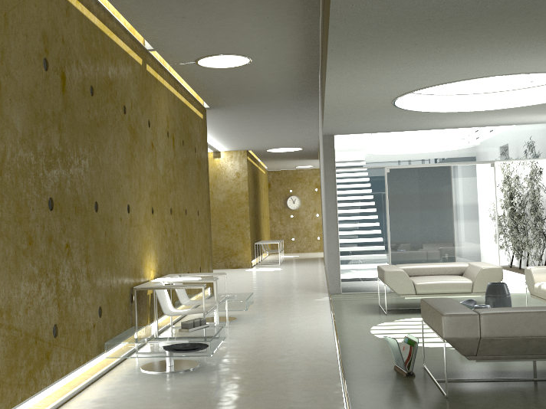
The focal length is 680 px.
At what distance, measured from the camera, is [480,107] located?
31.7 feet

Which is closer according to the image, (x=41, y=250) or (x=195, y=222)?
(x=41, y=250)

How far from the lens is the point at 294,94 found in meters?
11.0

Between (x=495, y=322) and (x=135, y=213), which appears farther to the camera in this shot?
(x=135, y=213)

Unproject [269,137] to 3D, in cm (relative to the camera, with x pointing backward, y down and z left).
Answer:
(-1642, -162, 9)

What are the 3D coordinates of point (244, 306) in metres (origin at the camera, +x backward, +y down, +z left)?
(-8.76, 1.32, 0.37)

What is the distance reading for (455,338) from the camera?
15.4ft

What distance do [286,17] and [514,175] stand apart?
25.5 ft

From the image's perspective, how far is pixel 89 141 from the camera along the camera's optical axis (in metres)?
5.65

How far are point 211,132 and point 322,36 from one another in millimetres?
7755

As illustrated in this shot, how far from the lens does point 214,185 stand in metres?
19.0

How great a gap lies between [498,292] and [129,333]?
12.5 ft

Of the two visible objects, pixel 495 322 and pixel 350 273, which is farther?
pixel 350 273

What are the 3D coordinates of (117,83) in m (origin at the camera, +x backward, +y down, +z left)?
(-6.57, -1.19, 1.52)

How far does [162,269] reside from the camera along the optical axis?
814 cm

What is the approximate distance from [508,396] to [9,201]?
353 centimetres

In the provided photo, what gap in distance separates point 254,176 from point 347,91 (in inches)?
532

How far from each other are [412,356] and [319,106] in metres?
7.50

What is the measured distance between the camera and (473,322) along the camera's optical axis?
4.70 m

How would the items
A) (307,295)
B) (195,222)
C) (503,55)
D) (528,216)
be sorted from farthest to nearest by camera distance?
1. (528,216)
2. (307,295)
3. (195,222)
4. (503,55)

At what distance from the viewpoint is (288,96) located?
11.1 metres

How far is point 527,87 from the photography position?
9.43m

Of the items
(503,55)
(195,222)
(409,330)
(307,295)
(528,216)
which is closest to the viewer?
(503,55)
